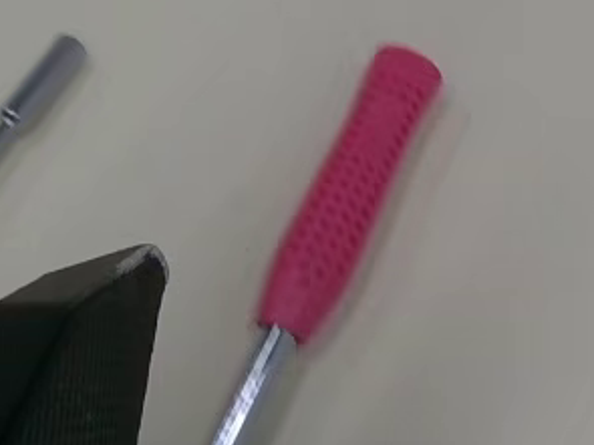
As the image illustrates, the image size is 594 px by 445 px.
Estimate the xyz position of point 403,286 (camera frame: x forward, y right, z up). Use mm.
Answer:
(223, 30, -19)

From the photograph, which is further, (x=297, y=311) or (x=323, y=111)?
(x=323, y=111)

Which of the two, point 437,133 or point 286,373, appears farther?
point 437,133

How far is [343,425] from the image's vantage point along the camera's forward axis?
0.668 feet

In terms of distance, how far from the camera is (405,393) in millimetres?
209

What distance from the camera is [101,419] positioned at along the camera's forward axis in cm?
8.0

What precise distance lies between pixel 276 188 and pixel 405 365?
6.4cm

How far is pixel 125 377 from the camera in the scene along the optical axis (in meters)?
0.09

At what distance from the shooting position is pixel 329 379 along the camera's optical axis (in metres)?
0.21

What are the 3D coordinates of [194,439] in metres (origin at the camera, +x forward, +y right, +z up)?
(0.200, -0.025, -0.054)

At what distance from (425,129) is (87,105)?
0.336ft

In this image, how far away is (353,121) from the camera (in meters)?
0.23

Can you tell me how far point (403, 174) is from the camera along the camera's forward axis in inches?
9.43

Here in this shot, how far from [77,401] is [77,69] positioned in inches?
7.39

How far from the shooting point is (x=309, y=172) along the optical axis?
239 mm

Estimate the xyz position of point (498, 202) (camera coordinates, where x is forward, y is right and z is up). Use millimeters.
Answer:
(238, 62, 6)

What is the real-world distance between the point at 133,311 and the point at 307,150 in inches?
6.06

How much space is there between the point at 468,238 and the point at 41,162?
0.12 m

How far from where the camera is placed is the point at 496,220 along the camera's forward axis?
23.5 centimetres

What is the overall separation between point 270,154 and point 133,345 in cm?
15.2
